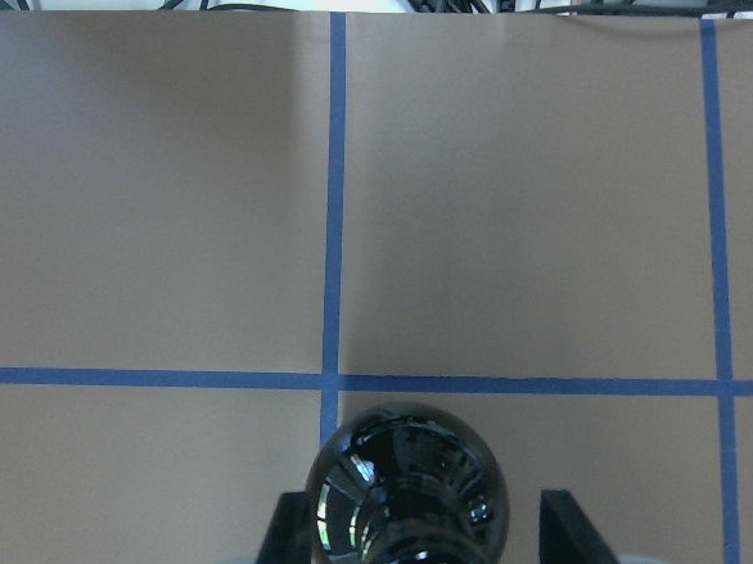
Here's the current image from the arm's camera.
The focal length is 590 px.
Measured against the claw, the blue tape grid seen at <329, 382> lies left.
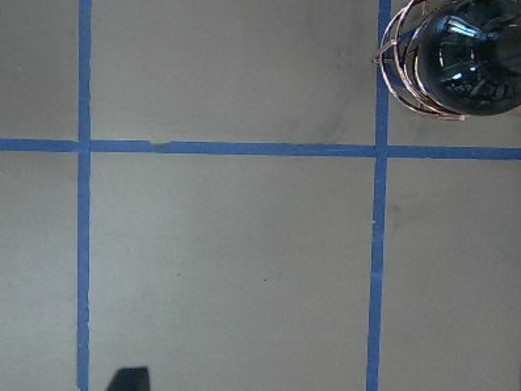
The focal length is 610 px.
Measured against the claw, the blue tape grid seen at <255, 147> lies left.
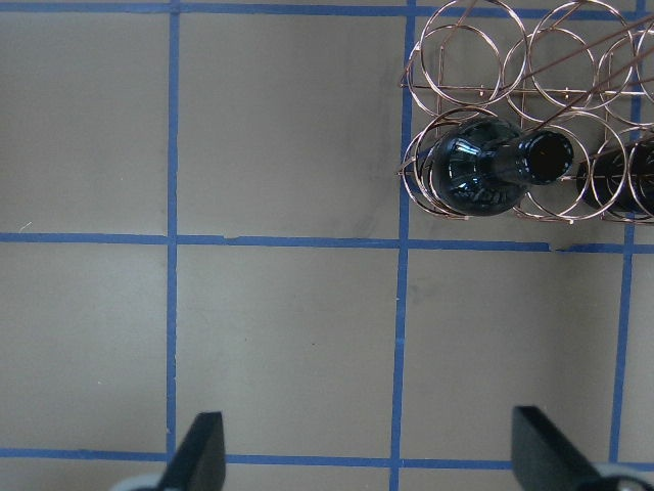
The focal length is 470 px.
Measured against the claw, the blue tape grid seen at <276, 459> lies left.
